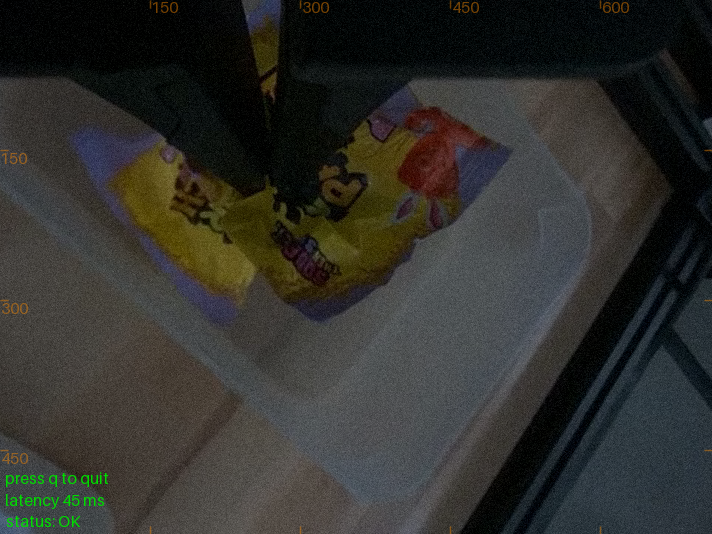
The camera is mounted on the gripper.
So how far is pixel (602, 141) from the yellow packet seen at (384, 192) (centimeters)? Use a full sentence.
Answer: The 3D distance between pixel (602, 141) and the yellow packet seen at (384, 192) comes to 21.7 cm.
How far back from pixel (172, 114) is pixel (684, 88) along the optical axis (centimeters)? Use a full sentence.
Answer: The depth gap between pixel (172, 114) and the farther pixel (684, 88) is 22.1 cm.
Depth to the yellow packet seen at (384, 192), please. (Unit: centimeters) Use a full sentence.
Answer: Relative to the camera, the yellow packet seen at (384, 192) sits at a depth of 11.0 cm.
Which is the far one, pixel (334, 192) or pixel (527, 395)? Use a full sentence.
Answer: Of the two, pixel (334, 192) and pixel (527, 395), the farther is pixel (527, 395).
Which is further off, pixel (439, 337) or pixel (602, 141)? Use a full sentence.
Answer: Between pixel (439, 337) and pixel (602, 141), the one lying at greater depth is pixel (602, 141).
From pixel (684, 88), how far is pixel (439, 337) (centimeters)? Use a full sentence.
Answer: Taking depth into account, pixel (684, 88) and pixel (439, 337) are 20.6 cm apart.
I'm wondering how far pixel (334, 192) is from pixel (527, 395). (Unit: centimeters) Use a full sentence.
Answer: The distance of pixel (527, 395) from pixel (334, 192) is about 19.7 cm.
